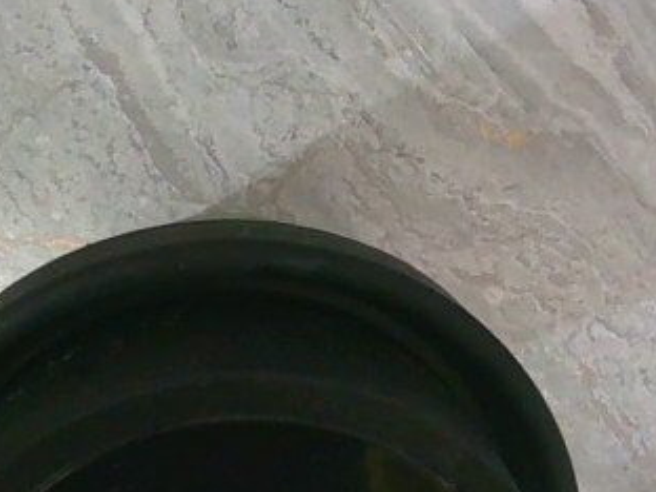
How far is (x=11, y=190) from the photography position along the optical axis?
7.65 inches

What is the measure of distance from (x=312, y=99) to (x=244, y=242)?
11.7cm

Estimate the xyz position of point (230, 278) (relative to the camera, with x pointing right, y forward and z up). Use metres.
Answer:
(-0.010, 0.086, -0.003)

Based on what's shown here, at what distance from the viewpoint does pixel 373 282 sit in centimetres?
8.9

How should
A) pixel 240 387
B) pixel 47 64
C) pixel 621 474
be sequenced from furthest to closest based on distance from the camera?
1. pixel 621 474
2. pixel 47 64
3. pixel 240 387

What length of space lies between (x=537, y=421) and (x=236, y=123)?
0.121 m

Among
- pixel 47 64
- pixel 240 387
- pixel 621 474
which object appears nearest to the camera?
pixel 240 387

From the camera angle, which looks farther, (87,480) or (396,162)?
(396,162)

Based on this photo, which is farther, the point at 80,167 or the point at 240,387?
the point at 80,167

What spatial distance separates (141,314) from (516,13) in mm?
144

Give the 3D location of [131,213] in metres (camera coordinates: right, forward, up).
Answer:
(-0.048, 0.199, 0.008)

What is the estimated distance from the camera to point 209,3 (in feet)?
0.628

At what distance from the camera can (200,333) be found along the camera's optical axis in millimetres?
81

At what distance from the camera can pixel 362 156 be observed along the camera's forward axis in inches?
7.97

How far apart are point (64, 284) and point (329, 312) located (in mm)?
28

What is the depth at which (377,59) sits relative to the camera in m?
0.199

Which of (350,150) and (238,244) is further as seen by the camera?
(350,150)

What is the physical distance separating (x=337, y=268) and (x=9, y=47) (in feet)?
0.443

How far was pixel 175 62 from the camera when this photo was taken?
193 millimetres

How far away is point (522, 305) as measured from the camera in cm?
21.5

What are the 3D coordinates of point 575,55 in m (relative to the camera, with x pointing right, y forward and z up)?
(0.057, 0.204, 0.044)

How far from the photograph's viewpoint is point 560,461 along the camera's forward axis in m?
0.099

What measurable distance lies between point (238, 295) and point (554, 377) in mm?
151
